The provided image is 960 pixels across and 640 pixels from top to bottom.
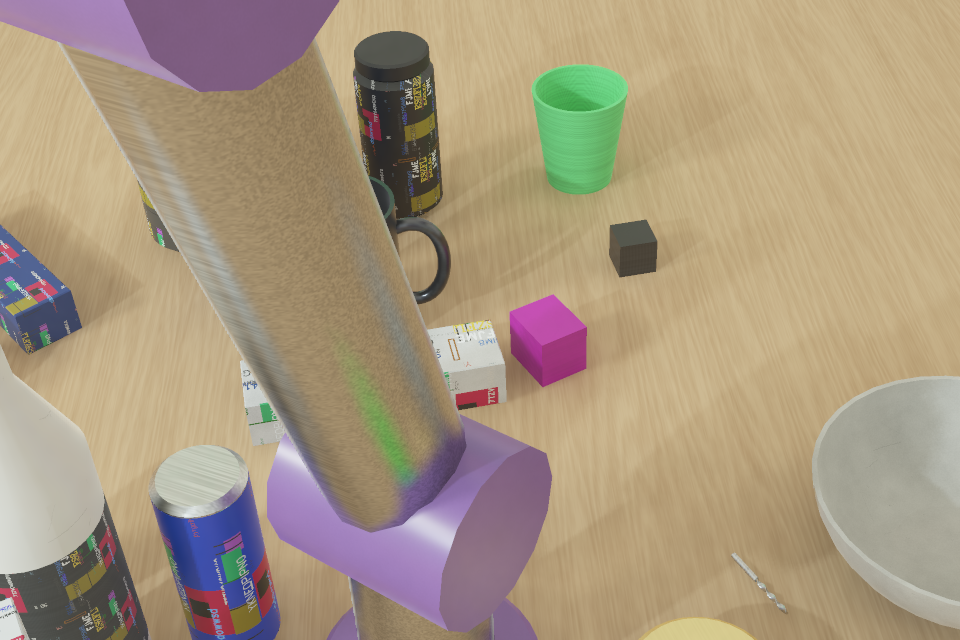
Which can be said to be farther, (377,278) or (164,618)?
(164,618)

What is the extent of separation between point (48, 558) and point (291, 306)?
257 millimetres

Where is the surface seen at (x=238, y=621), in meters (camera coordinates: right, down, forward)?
(-0.136, 0.170, 0.755)

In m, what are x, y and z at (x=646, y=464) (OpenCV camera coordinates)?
(0.111, 0.096, 0.889)

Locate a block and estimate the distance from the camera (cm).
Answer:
(633, 248), 102.8 cm

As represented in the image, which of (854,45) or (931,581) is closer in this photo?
(931,581)

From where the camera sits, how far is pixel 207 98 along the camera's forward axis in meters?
0.393

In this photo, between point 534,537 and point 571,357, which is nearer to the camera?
point 534,537

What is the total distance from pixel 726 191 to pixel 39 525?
2.223 ft

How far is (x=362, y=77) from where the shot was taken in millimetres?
1042

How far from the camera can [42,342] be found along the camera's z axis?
100.4 cm

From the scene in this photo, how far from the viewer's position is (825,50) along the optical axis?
1302 millimetres

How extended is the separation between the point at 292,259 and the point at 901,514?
20.74 inches

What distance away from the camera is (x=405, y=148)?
1.066 meters

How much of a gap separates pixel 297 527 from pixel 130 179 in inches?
24.80

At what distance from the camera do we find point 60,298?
0.997 metres

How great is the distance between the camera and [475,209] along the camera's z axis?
1.122m

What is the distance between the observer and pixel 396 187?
1089 mm
